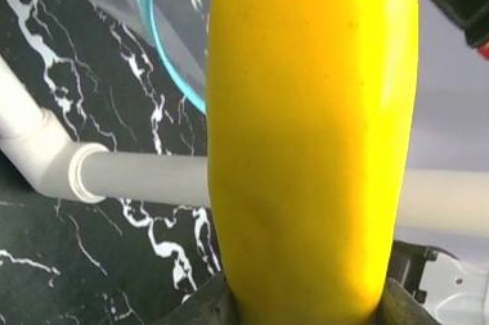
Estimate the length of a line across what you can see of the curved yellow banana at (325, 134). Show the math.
Actual size ≈ 3.5 cm
Edge pixels: (208, 132), (408, 137)
Size in pixels = sqrt((408 - 208)^2 + (137 - 132)^2) = 200 px
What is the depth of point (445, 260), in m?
0.56
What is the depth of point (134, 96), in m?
0.39
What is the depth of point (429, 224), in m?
0.23
